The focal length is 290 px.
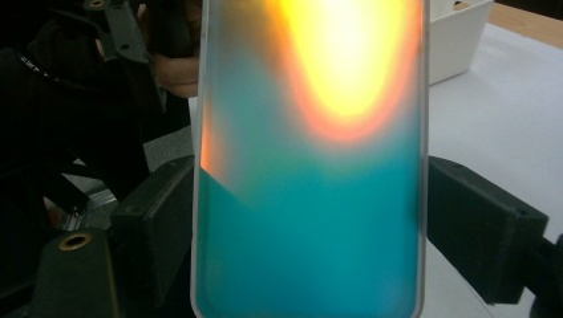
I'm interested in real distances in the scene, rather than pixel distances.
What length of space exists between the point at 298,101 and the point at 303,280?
49 millimetres

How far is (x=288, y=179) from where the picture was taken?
0.078 metres

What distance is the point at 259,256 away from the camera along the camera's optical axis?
0.257 ft

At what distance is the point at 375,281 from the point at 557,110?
0.363m

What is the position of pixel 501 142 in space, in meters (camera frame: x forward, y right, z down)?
(0.296, 0.227, -0.017)

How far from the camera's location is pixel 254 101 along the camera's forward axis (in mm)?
81

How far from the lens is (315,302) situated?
0.078 m

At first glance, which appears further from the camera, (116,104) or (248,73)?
(116,104)

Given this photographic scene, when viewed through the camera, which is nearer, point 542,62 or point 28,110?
point 28,110

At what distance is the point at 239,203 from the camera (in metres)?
0.079

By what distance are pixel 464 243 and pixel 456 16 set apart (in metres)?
0.341

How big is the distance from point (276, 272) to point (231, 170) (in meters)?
0.030

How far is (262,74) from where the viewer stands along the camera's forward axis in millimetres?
81

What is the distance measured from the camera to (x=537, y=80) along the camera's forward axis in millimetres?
345

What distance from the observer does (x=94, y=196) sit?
5.649 ft

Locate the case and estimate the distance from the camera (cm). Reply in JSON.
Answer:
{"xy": [312, 164], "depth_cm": 7.7}

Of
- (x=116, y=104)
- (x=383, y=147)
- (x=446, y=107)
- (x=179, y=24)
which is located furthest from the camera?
(x=446, y=107)

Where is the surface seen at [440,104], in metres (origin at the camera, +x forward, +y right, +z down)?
(0.356, 0.197, -0.068)
